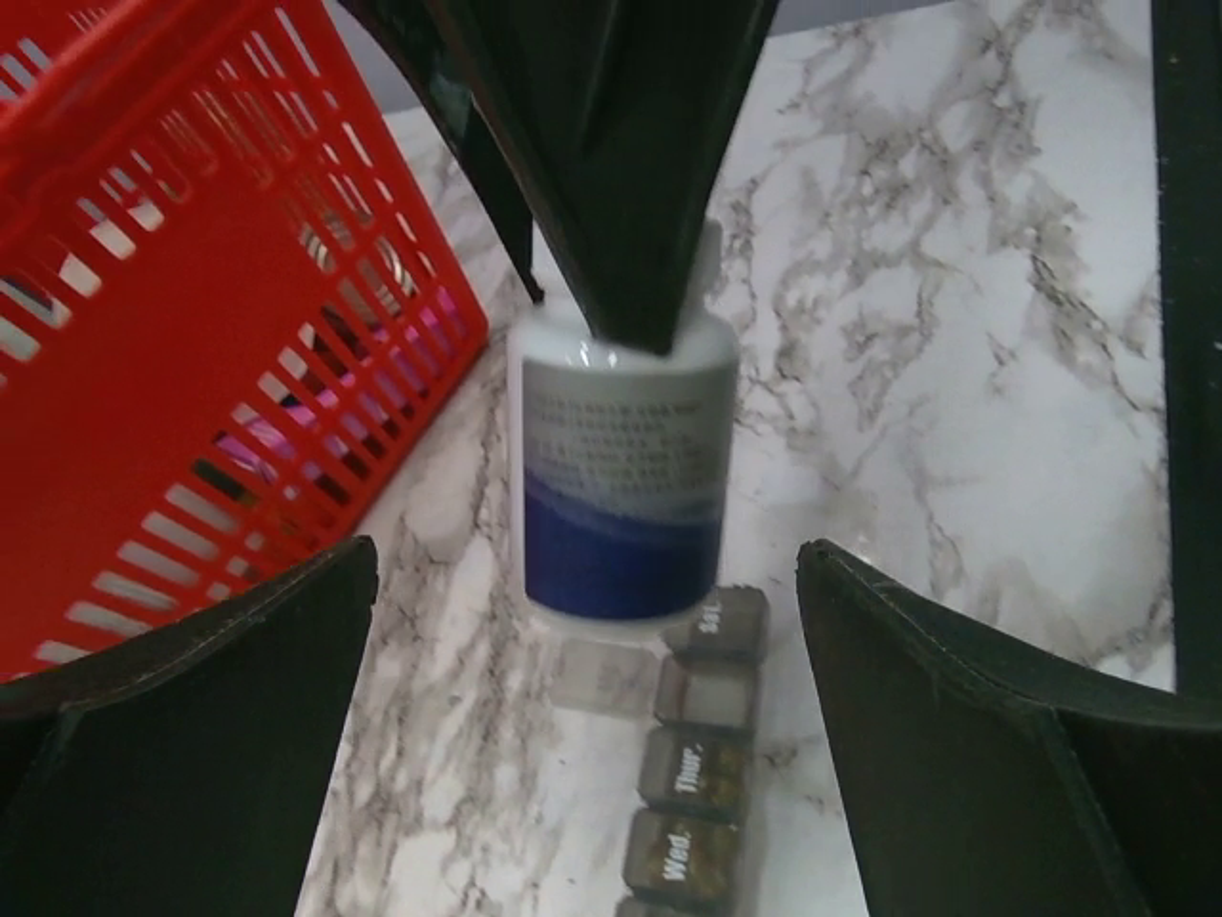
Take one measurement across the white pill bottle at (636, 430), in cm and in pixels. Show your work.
Actual span ≈ 4.4 cm
Edge pixels: (511, 433), (732, 429)
Span in pixels = sqrt((732 - 511)^2 + (433 - 429)^2) = 221 px
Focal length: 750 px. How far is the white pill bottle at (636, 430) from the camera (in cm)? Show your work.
Distance = focal length * actual span / span in pixels = 750 * 4.4 / 221 = 14.9 cm
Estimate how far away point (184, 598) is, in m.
0.344
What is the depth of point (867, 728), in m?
0.111
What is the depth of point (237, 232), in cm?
30.6
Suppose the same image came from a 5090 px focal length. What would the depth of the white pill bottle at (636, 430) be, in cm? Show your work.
Distance = focal length * actual span / span in pixels = 5090 * 4.4 / 221 = 101.3 cm
